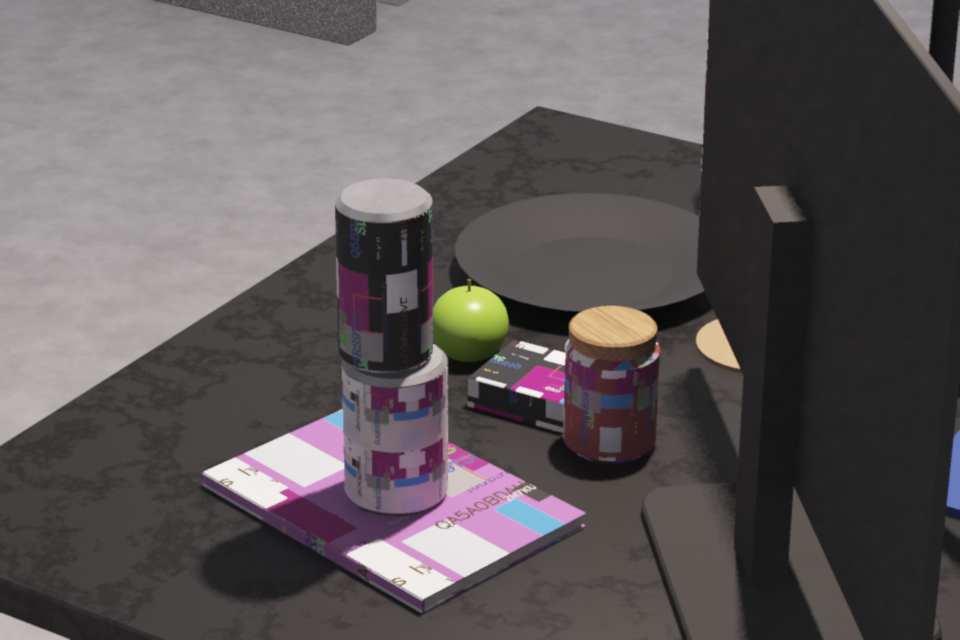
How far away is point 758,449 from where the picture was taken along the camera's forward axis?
1.676 meters

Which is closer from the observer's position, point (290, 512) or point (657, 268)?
point (290, 512)

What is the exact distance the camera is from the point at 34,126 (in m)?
4.252

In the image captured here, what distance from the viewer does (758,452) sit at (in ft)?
5.499

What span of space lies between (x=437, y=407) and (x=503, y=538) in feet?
0.335

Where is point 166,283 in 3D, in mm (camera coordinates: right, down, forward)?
(-459, -53, 3725)

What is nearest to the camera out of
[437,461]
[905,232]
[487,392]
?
[905,232]

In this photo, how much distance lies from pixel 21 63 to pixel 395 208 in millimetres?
2931

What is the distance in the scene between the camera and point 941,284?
1.337 metres

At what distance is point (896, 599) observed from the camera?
1.457 m

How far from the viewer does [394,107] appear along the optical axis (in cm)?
433.4

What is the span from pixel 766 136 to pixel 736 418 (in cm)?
30.1

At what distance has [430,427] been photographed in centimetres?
177.0

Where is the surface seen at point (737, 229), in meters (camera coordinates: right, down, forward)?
(0.185, -0.065, 1.829)

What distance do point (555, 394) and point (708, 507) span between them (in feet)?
0.570

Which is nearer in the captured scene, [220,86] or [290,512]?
[290,512]

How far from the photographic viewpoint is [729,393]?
198.3cm

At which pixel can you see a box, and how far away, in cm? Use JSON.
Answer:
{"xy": [521, 385], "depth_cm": 193.8}
